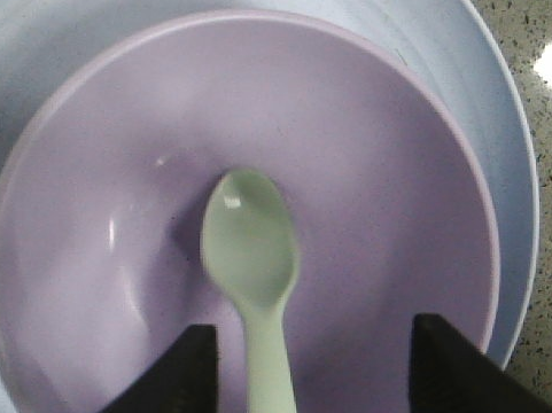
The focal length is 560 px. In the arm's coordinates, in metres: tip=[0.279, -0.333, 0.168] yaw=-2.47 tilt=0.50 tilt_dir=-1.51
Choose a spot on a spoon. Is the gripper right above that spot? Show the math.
Spoon: pixel (249, 252)
Going straight down, the gripper lands at: (272, 326)
Gap right in the picture ≈ -0.002 m
Gap up in the picture ≈ 0.020 m
Picture right, in the arm's axes = (cos(yaw), sin(yaw)) = (cos(-2.47), sin(-2.47)) = (-0.783, -0.622)
Picture up, in the arm's axes = (-sin(yaw), cos(yaw)) = (0.622, -0.783)
Move = gap right × picture right + gap up × picture up = -0.002 × (-0.783, -0.622) + 0.020 × (0.622, -0.783) = (0.014, -0.014) m
Target = tip + move = (0.279, -0.333) + (0.014, -0.014) = (0.293, -0.347) m
Length of the move = √(0.014² + (-0.014)²) = 0.01980 m
Lined up (within 0.02 m)? 0.01980 < 0.02, so yes
